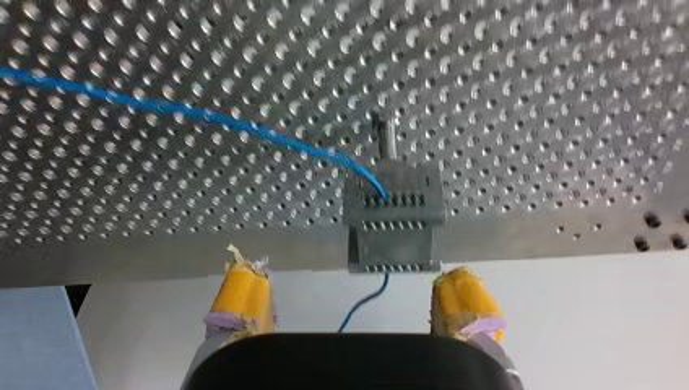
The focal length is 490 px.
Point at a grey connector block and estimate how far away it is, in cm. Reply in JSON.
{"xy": [394, 223], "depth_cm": 21.4}
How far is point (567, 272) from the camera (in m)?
0.914
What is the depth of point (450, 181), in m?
0.373
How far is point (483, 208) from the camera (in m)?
0.394
